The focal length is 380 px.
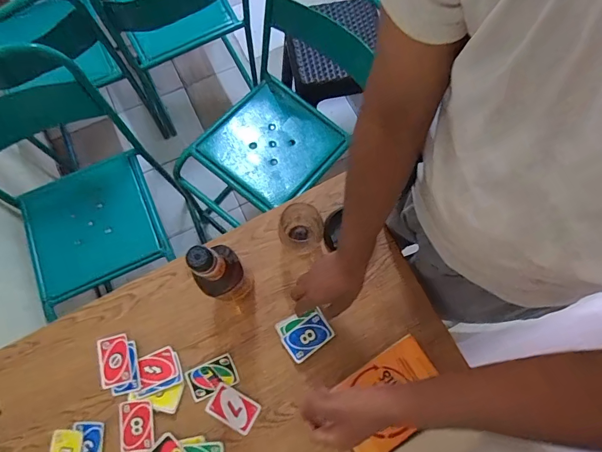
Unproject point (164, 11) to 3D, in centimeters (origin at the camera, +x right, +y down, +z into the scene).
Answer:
(-34.3, -54.0, 96.9)

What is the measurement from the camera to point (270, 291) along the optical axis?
724 mm

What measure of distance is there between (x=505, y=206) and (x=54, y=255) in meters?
1.026

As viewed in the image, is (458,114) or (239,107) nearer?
(458,114)

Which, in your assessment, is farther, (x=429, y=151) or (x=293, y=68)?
(x=293, y=68)

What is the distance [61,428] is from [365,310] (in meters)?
0.569

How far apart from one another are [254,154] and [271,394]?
0.635 m

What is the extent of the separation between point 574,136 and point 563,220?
7.6 centimetres

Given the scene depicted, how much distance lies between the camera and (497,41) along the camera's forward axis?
9.55 inches

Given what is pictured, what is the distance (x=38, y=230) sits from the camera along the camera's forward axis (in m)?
0.973

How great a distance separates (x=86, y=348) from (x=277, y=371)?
0.346 meters

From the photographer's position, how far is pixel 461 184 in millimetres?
394

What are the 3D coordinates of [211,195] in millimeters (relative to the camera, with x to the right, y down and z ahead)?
(-336, -115, 1436)

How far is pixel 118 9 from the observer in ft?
3.000

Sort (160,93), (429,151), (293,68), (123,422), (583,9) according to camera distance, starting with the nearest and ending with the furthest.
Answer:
(583,9)
(429,151)
(123,422)
(293,68)
(160,93)

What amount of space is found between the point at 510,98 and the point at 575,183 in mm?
70

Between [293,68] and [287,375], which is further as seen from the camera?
[293,68]

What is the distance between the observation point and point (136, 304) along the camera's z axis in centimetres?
71.3

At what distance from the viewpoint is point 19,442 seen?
2.135 feet

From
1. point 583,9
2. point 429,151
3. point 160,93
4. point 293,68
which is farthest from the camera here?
point 160,93

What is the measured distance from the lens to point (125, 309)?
0.710m

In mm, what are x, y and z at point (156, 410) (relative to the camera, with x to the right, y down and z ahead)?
(-251, 319, 664)

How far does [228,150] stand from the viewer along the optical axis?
105.7 cm
